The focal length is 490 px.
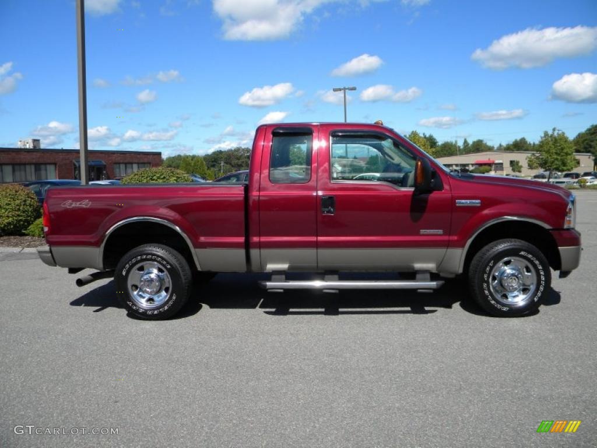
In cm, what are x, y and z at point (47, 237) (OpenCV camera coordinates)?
(-278, 15, 539)

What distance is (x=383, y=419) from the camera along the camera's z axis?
322cm

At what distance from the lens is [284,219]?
519cm

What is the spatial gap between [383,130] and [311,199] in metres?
1.11

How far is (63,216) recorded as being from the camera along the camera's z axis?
17.5ft

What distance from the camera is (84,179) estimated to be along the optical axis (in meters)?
9.96

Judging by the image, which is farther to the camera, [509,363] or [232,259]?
[232,259]

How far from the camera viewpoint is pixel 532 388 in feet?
11.9

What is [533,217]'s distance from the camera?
510 centimetres

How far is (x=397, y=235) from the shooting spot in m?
5.20

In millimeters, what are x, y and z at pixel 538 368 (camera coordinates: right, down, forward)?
(1956, 1179, 3967)

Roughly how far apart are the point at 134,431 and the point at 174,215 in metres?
2.54

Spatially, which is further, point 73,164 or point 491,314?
point 73,164

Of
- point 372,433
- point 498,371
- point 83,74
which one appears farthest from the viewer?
point 83,74

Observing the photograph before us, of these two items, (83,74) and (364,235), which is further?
(83,74)

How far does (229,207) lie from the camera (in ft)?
17.1

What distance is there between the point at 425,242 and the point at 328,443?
276 centimetres

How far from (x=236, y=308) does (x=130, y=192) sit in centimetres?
182

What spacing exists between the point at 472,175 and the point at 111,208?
4054 millimetres

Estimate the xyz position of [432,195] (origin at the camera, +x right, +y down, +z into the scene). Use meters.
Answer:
(1.42, -0.30, 5.14)

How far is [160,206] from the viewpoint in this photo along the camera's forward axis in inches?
206

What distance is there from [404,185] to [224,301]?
2.68 meters

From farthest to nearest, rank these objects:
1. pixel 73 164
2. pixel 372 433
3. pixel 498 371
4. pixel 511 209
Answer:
pixel 73 164 → pixel 511 209 → pixel 498 371 → pixel 372 433
